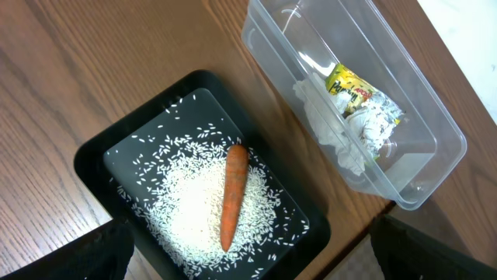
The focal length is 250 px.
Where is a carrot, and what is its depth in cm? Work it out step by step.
Location: (237, 159)
Edges: (229, 248), (239, 145)
Size in the image = sqrt((239 - 229)^2 + (248 - 145)^2) = 103 px
Physical size ≈ 12.8 cm
Distance from the camera = focal length * physical size / size in the image = 250 * 12.8 / 103 = 31.1 cm
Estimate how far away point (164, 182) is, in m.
0.31
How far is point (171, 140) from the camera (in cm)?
31.8
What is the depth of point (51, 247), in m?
0.28
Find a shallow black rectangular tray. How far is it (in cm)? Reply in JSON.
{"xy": [285, 268], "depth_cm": 32.9}
